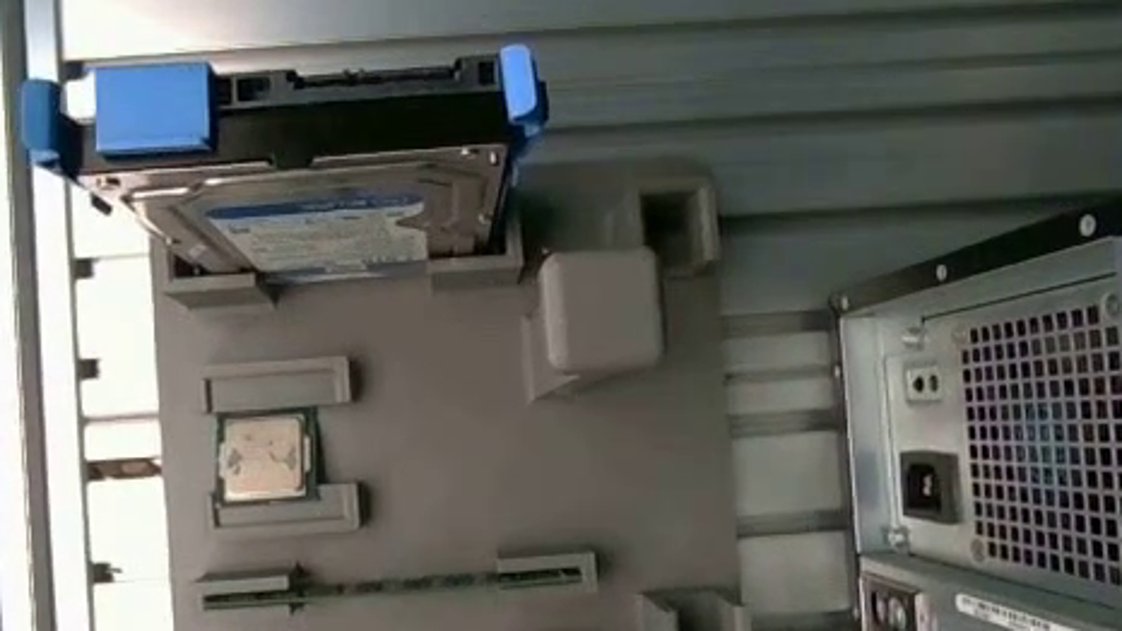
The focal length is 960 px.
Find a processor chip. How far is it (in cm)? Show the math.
Pixel: (261, 451)
Edges: (217, 458), (311, 458)
Size in the image = 311 − 217 = 94 px
Real size ≈ 3.5 cm
Distance from the camera = focal length × real size / size in the image = 960 × 3.5 / 94 = 35.7 cm
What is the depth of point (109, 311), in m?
0.37
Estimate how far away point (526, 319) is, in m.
0.37
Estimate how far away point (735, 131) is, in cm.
38.0
